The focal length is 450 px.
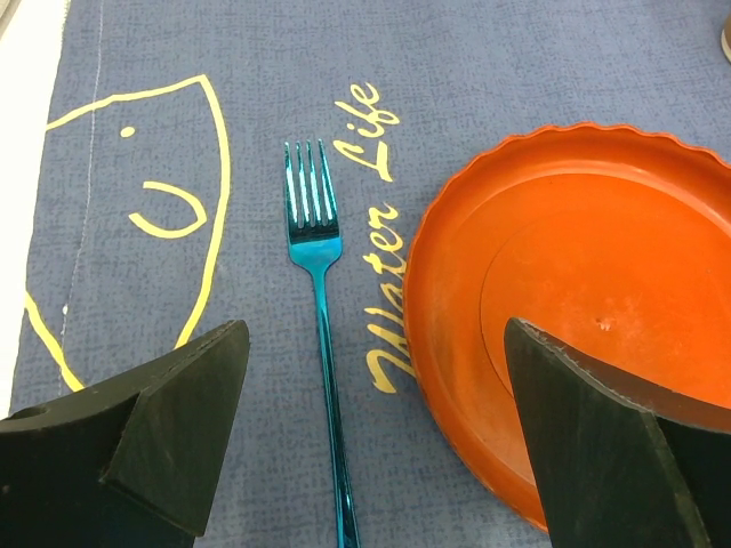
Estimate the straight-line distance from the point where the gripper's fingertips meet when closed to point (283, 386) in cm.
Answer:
4.9

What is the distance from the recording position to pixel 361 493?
0.161 metres

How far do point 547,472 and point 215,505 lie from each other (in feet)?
0.373

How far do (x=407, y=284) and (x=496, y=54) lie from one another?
6.24 inches

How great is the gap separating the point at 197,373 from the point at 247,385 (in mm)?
66

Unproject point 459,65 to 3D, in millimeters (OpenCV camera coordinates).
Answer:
(49, -115, 245)

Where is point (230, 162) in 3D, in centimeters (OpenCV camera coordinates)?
(-6.8, -5.4, 21.5)

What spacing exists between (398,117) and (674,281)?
149mm

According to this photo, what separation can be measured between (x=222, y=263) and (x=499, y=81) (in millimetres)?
174

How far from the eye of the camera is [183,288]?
0.615 feet

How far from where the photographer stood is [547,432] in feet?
0.368

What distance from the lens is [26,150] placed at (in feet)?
0.715

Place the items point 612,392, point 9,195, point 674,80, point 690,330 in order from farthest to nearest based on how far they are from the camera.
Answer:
1. point 674,80
2. point 9,195
3. point 690,330
4. point 612,392

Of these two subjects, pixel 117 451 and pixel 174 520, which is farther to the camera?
pixel 174 520

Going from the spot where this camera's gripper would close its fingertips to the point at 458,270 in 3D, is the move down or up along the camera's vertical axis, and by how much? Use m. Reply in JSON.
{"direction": "up", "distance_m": 0.021}

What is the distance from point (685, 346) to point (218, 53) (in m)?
0.270

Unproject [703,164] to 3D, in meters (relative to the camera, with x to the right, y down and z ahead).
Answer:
(0.148, -0.049, 0.197)

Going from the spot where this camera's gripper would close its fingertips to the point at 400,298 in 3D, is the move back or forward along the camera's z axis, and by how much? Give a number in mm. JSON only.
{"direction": "forward", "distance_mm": 42}

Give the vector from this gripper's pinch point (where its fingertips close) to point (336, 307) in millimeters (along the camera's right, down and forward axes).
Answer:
(-16, -5, 38)

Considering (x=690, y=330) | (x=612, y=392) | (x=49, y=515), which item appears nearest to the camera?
(x=49, y=515)

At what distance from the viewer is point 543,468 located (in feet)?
0.378

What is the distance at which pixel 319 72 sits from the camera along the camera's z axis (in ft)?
0.787

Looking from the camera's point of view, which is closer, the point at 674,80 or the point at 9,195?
the point at 9,195

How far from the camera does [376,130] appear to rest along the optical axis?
225 mm

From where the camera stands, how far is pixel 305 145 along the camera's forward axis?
0.220 meters

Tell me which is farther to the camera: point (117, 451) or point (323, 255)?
point (323, 255)

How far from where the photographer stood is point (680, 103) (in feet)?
0.787
